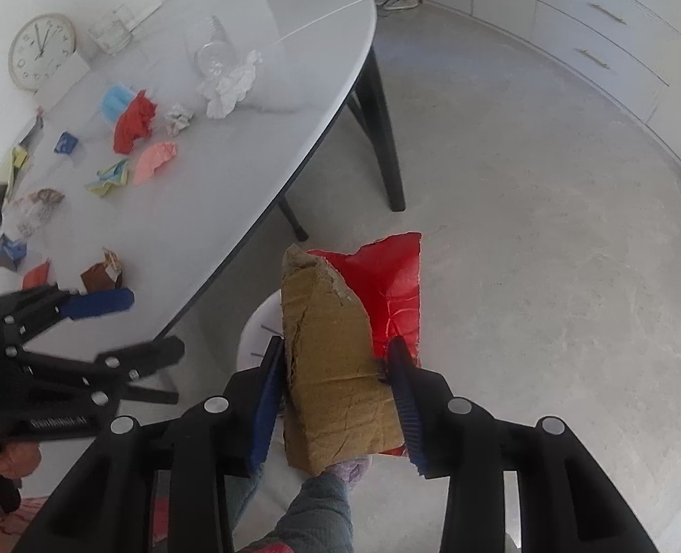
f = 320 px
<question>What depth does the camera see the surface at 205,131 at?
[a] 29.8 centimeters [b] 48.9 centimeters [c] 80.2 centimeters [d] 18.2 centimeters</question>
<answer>[a] 29.8 centimeters</answer>
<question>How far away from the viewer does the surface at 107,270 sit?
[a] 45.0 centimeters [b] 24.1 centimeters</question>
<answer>[b] 24.1 centimeters</answer>
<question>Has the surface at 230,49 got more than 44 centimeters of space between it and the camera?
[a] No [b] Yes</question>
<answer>[a] No</answer>
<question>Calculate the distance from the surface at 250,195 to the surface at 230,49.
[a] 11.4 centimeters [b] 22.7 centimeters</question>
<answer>[b] 22.7 centimeters</answer>
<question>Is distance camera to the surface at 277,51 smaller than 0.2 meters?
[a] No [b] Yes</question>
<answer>[a] No</answer>
